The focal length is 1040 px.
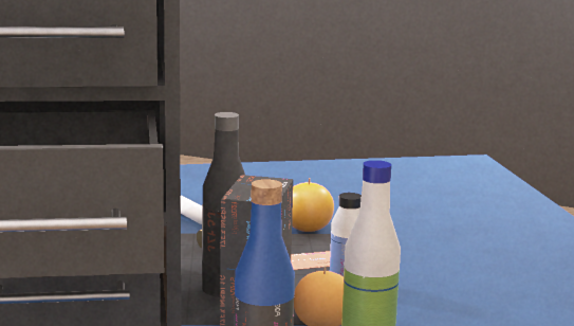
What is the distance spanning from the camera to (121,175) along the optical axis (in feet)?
3.09

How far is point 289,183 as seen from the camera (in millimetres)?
1226

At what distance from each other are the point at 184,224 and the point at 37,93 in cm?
52.6

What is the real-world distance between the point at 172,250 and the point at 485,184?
81.7 centimetres

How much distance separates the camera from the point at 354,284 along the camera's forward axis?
1.10 meters

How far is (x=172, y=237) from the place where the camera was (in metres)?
1.16

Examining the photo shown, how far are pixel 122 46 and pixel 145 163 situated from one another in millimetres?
188

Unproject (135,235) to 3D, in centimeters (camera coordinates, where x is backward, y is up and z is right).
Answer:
(-96.1, -6.7, -14.0)

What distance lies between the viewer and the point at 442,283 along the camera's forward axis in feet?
4.54

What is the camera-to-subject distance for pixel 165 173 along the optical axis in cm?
114.8

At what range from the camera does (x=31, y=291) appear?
1140 millimetres

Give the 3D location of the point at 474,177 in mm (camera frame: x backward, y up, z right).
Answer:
(-1865, -26, 337)

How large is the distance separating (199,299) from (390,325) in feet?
0.97

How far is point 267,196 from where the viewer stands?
1.00 m

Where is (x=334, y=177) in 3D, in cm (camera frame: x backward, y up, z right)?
(-184.2, -2.5, 8.4)

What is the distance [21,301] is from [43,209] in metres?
0.20

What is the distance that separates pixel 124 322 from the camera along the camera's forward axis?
1166mm
